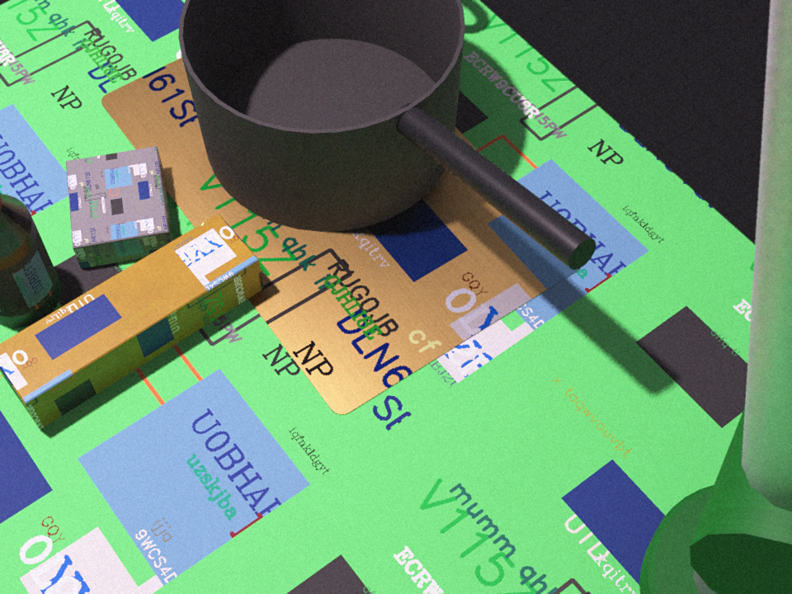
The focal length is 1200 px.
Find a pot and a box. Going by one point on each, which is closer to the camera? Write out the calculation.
Pot: pixel (337, 89), depth ≈ 95.3 cm
Box: pixel (118, 206), depth ≈ 86.2 cm
Comparison: 86.2 < 95.3
Answer: box
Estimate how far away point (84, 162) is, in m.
0.88
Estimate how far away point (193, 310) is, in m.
0.82
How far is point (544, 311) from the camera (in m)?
0.85
